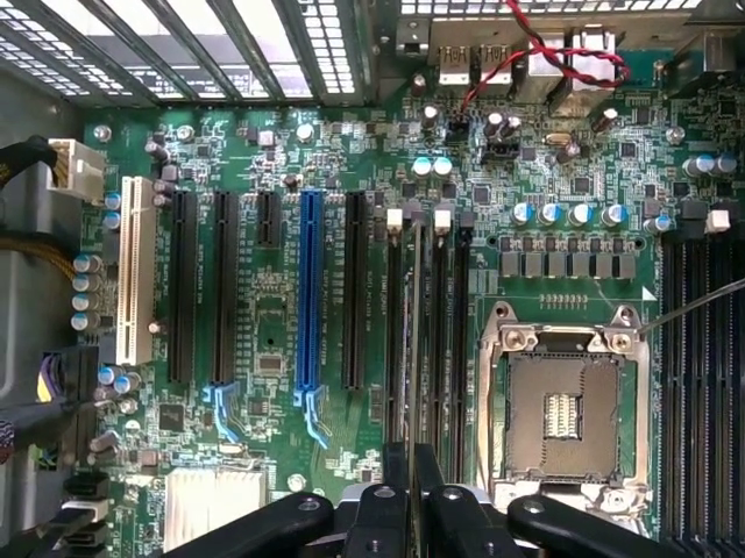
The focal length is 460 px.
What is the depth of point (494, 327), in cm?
21.0
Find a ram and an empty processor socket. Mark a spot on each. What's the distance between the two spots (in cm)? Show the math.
Ram: pixel (416, 337), depth ≈ 20.9 cm
Empty processor socket: pixel (565, 408), depth ≈ 20.8 cm
Gap across the image ≈ 7.5 cm
Depth gap = 20.9 - 20.8 = 0.1 cm
Distance = √(gap across the image² + depth gap²) = √(7.5² + 0.1²) = 7.5 cm
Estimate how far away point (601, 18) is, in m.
0.18
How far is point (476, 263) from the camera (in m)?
0.21
